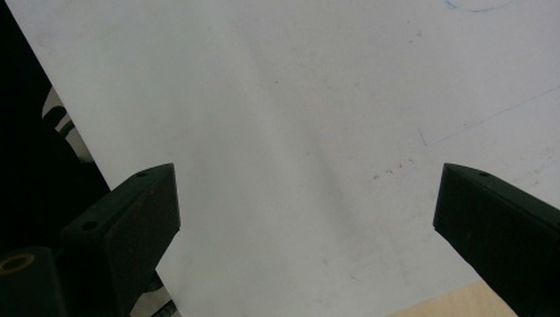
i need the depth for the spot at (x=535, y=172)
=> Roughly 22.0 cm.
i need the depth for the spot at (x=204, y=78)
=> Roughly 22.6 cm.
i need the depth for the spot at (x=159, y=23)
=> Roughly 22.2 cm.
